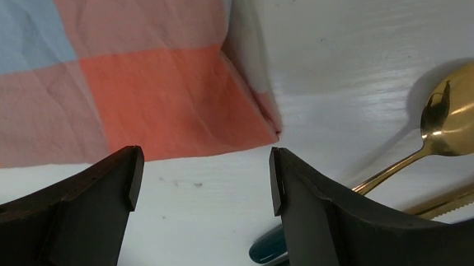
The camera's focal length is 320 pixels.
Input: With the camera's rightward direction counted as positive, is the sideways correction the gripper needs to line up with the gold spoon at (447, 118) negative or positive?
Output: positive
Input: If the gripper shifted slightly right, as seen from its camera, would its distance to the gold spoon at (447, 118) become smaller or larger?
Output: smaller
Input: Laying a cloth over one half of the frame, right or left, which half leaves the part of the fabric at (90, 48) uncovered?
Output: right
